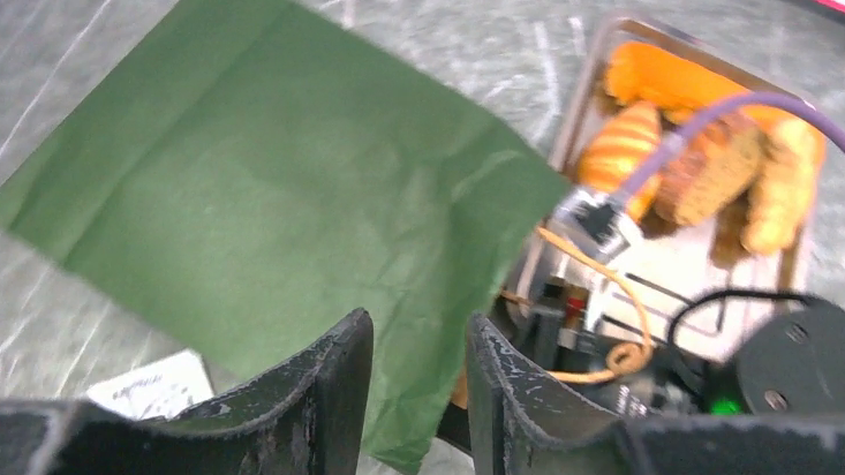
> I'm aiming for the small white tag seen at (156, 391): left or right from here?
left
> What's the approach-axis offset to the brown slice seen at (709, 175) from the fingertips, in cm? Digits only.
23.3
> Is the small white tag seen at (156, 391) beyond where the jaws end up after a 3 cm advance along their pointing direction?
yes
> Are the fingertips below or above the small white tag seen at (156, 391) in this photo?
above
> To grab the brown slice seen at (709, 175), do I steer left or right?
right
